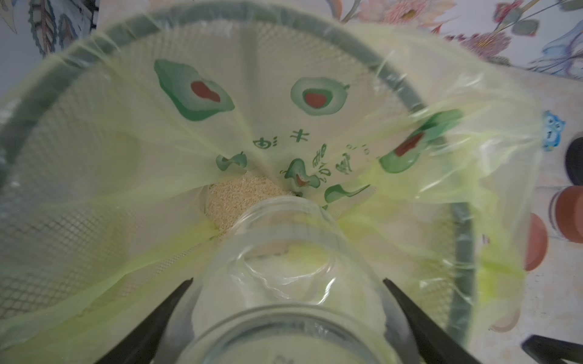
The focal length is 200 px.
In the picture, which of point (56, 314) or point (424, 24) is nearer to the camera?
point (56, 314)

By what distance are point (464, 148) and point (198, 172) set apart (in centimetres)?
20.9

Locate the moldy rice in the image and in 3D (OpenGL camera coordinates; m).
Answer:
[243, 196], at (-0.072, -0.028, -0.322)

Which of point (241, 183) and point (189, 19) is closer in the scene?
point (189, 19)

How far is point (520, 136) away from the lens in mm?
96

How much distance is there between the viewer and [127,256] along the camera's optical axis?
15.3 centimetres

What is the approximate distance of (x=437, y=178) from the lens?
0.103 metres

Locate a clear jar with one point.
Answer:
(284, 315)

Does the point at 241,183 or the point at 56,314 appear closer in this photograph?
the point at 56,314

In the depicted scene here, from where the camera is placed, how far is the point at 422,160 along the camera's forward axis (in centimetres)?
10.5

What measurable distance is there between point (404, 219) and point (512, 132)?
0.217 feet

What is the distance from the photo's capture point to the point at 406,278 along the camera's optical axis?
0.425ft

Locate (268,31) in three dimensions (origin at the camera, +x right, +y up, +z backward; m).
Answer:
(-0.010, 0.071, -0.106)

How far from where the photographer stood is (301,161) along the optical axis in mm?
236

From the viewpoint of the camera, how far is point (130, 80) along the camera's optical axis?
10.3 centimetres

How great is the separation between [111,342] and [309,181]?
0.210 meters

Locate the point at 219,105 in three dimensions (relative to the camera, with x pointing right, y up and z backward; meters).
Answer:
(-0.049, 0.047, -0.143)

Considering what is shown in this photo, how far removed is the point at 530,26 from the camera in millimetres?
338

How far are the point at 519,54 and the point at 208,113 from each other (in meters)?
0.600

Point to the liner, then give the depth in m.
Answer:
(126, 158), 0.132 m
